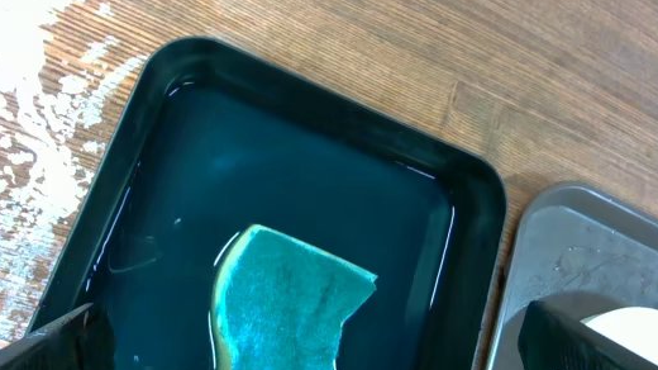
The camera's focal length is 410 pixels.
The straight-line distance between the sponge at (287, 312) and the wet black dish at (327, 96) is 0.100 metres.
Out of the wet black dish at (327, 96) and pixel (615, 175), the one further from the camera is pixel (615, 175).
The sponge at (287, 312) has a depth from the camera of 0.182 metres.
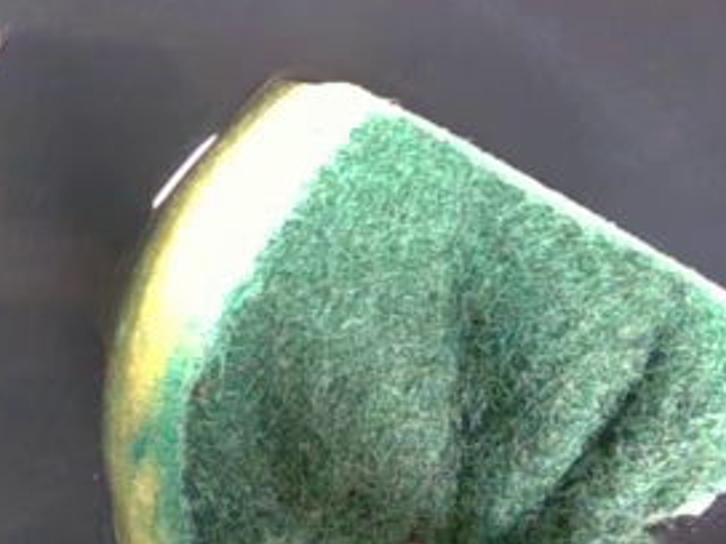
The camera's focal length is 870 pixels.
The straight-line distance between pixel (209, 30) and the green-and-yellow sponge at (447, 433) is 0.053 metres.
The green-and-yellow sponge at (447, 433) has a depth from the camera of 0.087 metres.
